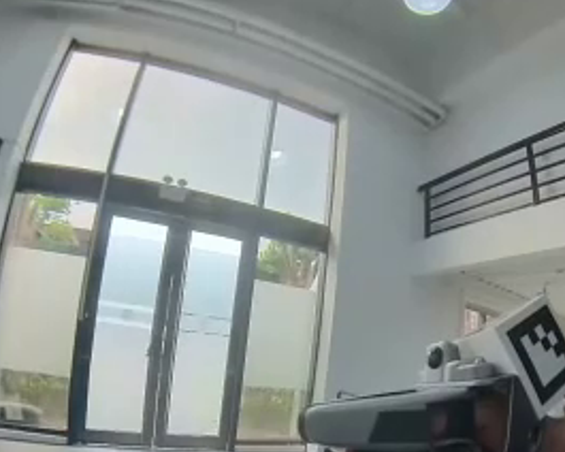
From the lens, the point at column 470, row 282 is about 449 cm away.
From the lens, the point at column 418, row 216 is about 444 cm away.
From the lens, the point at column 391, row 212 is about 428 cm away.
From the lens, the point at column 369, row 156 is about 444 cm away.
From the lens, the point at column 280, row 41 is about 406 cm away.
